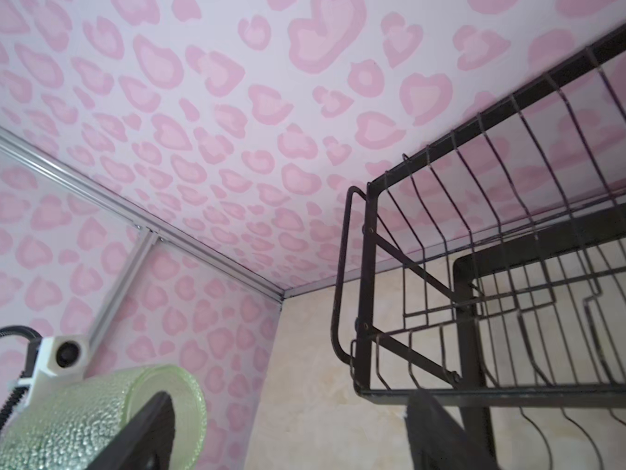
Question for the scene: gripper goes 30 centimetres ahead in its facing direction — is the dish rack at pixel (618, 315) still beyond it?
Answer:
no
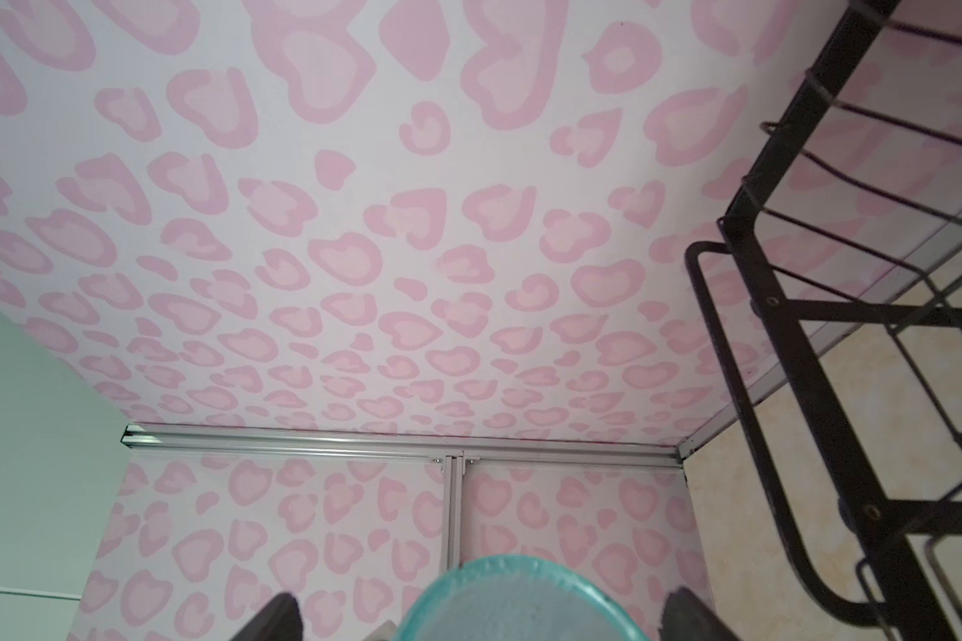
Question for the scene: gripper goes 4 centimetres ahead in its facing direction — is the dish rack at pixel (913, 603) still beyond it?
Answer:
no
